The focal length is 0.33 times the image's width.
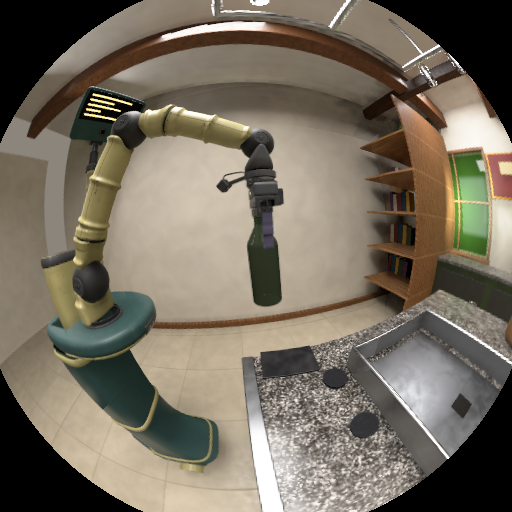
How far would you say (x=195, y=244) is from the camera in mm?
1958

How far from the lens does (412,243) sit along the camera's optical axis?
5.671 ft

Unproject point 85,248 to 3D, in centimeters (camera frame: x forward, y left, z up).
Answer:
(23.9, 38.2, 1.7)

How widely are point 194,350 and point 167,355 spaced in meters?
0.34

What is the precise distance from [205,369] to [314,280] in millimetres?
1785

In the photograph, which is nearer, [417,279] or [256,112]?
[417,279]

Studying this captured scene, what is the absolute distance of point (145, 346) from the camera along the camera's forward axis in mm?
1619

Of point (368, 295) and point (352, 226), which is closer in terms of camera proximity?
point (352, 226)

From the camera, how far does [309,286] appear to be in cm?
226.5

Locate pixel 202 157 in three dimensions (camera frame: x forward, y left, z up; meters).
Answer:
(1.743, 0.652, 1.201)

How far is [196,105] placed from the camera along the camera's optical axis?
5.060 feet

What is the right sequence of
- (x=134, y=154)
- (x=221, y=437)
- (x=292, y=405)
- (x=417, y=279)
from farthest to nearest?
(x=134, y=154) > (x=417, y=279) > (x=221, y=437) > (x=292, y=405)

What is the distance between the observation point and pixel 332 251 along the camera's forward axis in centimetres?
220.1

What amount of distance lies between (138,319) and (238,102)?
2.58m

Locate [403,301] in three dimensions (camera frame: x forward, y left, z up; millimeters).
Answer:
(2065, -2570, -793)

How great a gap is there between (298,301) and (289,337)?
23.31 inches

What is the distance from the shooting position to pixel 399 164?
6.724 feet

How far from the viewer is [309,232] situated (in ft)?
6.89

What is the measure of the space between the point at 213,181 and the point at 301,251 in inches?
55.52

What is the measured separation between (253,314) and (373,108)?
3.79 meters

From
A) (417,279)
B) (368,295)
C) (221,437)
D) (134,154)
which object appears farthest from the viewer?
(368,295)

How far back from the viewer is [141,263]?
6.263ft

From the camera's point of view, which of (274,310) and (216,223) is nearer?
(216,223)
